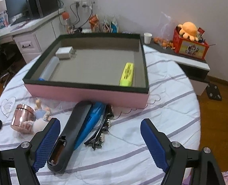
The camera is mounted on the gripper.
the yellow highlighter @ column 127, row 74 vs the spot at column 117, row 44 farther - the spot at column 117, row 44
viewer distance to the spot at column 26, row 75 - 9 in
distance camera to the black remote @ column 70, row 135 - 7 in
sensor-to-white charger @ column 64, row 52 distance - 14 in
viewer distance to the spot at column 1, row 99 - 10 in
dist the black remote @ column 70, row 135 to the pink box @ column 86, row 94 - 3 in
